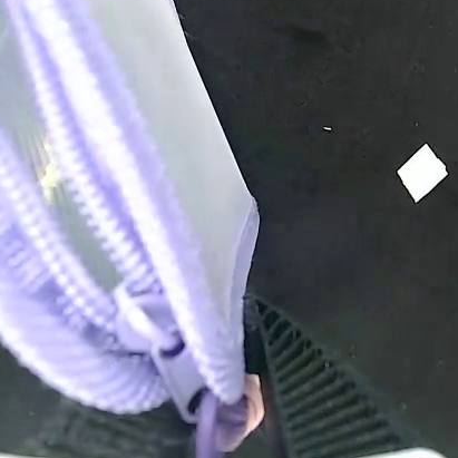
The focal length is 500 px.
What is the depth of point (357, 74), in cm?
26.6
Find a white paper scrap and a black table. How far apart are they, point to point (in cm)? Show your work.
White paper scrap: at (422, 171), depth ≈ 27.9 cm
Black table: at (446, 74), depth ≈ 27.2 cm
Difference in the image plane ≈ 5.2 cm
Depth difference = 27.9 - 27.2 = 0.7 cm
Distance = sqrt(difference in the image plane^2 + depth difference^2) = sqrt(5.2^2 + 0.7^2) = 5.2 cm
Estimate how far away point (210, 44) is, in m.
0.254
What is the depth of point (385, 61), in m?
0.267
